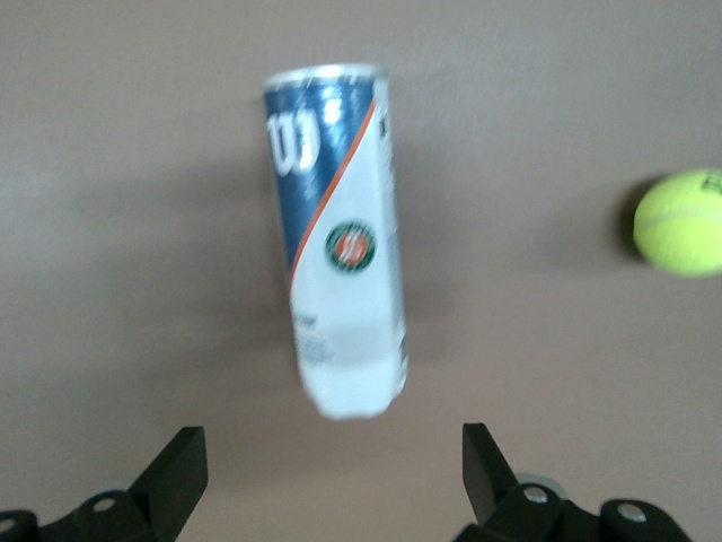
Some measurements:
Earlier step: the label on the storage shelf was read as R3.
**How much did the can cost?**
Can't tell from the photo

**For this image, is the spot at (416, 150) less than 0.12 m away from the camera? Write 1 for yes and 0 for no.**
0

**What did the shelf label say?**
R3

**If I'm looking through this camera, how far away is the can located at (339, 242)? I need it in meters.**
0.255 m

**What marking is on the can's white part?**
A round green and orange logo

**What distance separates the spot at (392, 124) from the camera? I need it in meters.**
0.295 m

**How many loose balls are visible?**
There is one loose ball.

